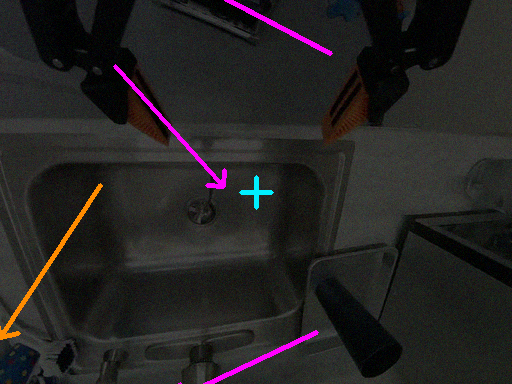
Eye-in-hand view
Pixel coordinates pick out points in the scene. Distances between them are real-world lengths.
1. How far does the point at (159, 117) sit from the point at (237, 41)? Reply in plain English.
Around 104.8 cm, point to point.
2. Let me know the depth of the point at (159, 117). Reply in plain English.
The point at (159, 117) sits about 15.8 cm away.
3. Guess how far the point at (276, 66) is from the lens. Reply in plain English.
Estimated at 102.7 cm.
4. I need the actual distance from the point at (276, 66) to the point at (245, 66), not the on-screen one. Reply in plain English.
It comes to 16.8 cm.
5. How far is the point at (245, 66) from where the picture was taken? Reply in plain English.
100.9 cm or so.
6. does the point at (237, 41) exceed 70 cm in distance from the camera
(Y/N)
Y
